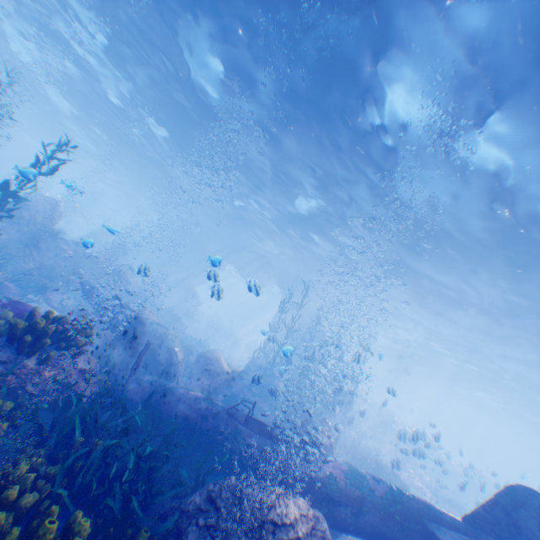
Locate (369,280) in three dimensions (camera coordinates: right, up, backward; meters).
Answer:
(8.82, -0.93, -23.81)

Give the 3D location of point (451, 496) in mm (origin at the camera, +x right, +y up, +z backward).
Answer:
(15857, -19757, -23547)

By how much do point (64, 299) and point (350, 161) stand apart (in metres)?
15.7

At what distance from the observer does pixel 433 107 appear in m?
8.97

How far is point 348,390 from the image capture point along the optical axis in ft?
42.8

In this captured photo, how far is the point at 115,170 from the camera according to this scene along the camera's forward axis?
1358 inches

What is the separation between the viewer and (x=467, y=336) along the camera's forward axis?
23516 mm

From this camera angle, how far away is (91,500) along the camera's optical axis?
12.5 feet

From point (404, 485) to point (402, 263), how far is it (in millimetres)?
12820

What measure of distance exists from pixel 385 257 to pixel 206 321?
1320 inches

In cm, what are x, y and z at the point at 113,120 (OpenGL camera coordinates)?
(-1276, 1221, -2202)

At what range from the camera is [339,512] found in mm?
5973

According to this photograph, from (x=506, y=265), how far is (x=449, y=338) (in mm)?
15425

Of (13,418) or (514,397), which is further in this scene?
(514,397)

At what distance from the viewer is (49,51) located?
704 inches

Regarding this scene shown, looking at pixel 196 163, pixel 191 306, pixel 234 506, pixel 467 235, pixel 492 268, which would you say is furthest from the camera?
pixel 191 306

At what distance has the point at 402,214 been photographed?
563 inches

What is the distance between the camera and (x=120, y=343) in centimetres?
1152

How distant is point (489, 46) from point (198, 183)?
840 inches

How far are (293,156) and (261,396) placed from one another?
12008mm

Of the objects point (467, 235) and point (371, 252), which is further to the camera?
point (371, 252)

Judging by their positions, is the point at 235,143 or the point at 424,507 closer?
the point at 424,507

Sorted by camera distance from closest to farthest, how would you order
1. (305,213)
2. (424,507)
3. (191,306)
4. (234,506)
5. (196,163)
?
(234,506)
(424,507)
(305,213)
(196,163)
(191,306)
